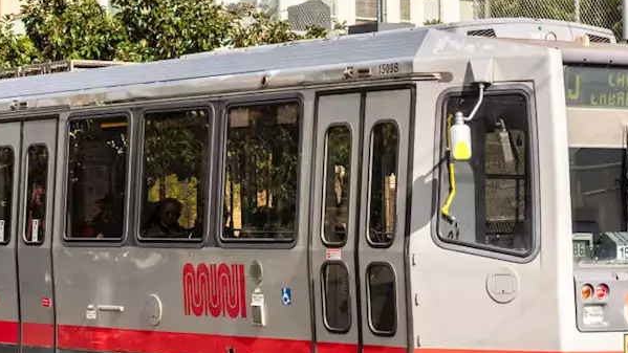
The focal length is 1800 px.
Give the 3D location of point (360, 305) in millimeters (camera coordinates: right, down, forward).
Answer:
(331, 929, 13066)

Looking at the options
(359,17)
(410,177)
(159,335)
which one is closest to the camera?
(410,177)

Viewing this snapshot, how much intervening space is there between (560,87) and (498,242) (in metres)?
1.14

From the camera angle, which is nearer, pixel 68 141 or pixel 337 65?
pixel 337 65

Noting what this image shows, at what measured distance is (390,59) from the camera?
13036mm

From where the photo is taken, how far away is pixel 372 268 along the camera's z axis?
1298cm

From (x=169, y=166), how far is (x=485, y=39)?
3.40 m

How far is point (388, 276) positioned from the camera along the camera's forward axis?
12848 millimetres

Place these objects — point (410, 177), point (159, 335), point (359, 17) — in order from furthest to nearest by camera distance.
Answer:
point (359, 17) → point (159, 335) → point (410, 177)

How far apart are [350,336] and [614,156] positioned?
2278mm

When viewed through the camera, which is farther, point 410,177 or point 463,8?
point 463,8

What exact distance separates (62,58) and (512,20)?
16.0 meters

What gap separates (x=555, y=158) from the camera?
12375mm

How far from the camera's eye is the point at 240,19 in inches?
1251

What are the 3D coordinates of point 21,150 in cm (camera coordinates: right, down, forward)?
(-272, -24, 1665)

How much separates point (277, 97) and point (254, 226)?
1032mm

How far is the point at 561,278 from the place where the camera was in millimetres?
12256

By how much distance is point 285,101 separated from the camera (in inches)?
545

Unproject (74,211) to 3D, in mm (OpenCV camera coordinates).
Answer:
(-2126, 309, 15965)

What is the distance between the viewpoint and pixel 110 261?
1549 centimetres

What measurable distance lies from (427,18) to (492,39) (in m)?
36.0

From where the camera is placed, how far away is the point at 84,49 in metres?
28.0

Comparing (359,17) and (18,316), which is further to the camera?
(359,17)
